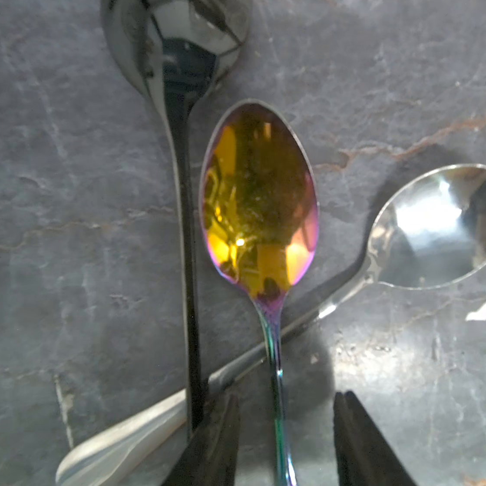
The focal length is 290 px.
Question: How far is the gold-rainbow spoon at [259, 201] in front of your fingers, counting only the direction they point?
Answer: 1.4 cm

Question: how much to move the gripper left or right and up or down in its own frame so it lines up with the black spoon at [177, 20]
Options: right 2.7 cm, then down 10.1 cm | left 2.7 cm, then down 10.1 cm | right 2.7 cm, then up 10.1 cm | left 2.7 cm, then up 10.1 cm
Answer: left 2.7 cm, then up 10.1 cm

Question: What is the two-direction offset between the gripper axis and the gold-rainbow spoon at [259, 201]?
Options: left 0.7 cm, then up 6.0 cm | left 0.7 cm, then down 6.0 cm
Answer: left 0.7 cm, then up 6.0 cm

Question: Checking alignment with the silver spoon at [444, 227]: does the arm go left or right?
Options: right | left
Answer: right

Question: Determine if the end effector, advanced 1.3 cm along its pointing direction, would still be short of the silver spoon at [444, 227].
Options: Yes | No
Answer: Yes

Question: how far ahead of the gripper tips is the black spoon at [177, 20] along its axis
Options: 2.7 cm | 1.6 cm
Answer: 2.7 cm

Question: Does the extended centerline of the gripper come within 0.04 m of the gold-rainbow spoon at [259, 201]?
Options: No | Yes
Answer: No

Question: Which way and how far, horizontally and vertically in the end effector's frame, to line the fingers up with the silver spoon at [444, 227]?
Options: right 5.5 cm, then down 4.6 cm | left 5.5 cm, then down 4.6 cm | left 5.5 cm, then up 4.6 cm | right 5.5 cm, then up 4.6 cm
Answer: right 5.5 cm, then up 4.6 cm

